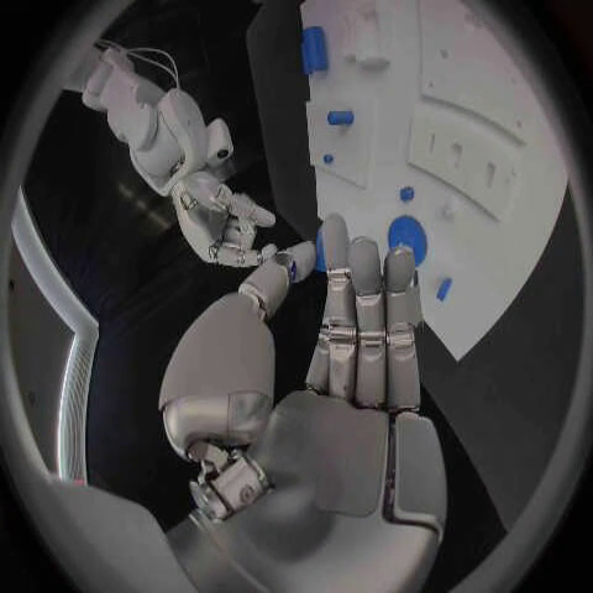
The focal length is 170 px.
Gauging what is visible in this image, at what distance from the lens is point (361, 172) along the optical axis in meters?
0.22

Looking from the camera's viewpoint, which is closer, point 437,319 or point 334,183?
point 437,319

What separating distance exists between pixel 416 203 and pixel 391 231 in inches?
1.94

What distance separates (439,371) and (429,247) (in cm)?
17.5

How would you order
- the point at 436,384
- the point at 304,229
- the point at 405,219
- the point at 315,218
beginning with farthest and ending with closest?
the point at 304,229, the point at 315,218, the point at 436,384, the point at 405,219

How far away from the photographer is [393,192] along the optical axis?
0.626 ft

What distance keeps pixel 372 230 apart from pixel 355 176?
0.253ft

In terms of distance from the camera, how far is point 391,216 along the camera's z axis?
213 millimetres

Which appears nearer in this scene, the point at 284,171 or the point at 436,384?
the point at 436,384

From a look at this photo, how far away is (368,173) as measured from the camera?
21.3 centimetres

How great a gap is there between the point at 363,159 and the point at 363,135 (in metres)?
0.03

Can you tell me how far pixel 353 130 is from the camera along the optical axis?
0.19m

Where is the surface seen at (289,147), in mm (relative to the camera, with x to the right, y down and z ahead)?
(-24, -325, 396)

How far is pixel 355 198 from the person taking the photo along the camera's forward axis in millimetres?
265

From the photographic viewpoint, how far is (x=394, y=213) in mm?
204

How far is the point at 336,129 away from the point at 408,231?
0.543 feet

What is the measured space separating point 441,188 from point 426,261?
0.08 metres

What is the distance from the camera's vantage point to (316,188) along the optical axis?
14.13 inches

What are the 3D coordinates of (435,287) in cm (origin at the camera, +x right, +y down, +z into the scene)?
(18.4, -1.0, 18.4)

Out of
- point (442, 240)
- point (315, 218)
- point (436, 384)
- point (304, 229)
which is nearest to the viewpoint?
point (442, 240)

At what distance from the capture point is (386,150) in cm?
17.0

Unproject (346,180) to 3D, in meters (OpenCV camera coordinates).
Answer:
(0.083, -0.162, 0.264)

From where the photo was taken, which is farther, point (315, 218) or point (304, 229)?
point (304, 229)
